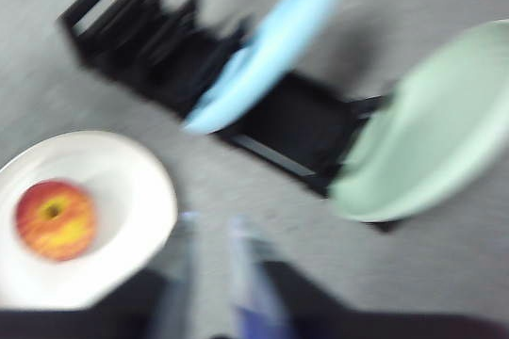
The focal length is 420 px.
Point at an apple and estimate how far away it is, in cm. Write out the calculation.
Location: (55, 217)
Endpoints: (55, 180), (55, 260)
Apparent size = 260 - 180 = 80 px
True size ≈ 7.0 cm
Distance from the camera = focal length × true size / apparent size = 420 × 7.0 / 80 = 36.8 cm
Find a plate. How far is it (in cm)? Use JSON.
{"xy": [128, 185], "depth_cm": 44.6}
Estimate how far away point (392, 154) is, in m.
0.389
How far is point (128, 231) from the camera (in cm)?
42.4
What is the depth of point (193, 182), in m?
0.453
